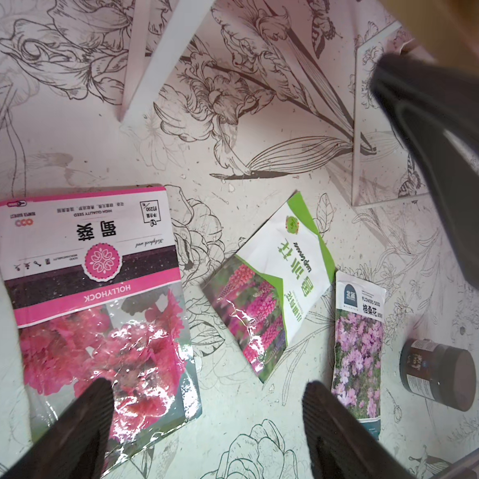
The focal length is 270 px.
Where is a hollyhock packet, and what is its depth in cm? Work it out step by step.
Pixel: (86, 249)
Edges: (76, 194), (122, 461)
Size in pixels = sqrt((122 - 76)^2 + (461 - 194)^2) = 271 px
Physical size ≈ 17.2 cm
Depth = focal length * physical size / size in pixels = 270 * 17.2 / 271 = 17.1 cm
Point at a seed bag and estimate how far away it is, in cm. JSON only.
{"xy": [265, 288], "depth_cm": 25.8}
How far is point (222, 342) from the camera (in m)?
0.237
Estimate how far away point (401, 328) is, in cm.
38.6
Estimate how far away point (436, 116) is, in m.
0.076
